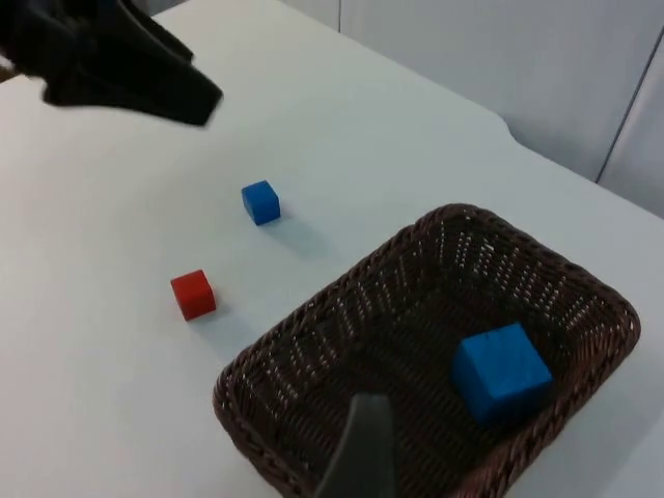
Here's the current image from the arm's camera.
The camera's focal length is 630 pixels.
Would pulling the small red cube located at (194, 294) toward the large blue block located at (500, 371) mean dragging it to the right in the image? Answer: Yes
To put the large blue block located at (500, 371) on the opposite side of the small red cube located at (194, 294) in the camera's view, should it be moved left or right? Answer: Left
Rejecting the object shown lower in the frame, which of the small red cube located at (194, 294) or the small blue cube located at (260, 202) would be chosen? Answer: The small blue cube
